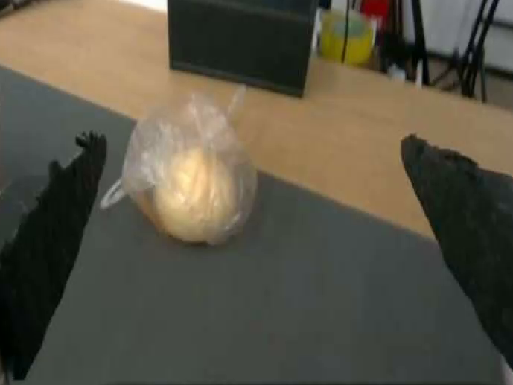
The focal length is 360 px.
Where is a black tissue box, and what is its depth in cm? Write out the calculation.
Position in the image: (240, 21)
Endpoints: (167, 10), (311, 40)
Apparent size = √((311 − 167)² + (40 − 10)²) = 147 px
Actual size ≈ 19.8 cm
Depth = focal length × actual size / apparent size = 360 × 19.8 / 147 = 48.5 cm
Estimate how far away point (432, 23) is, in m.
2.548
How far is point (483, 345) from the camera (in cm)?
27.7
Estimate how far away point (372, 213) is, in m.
0.368
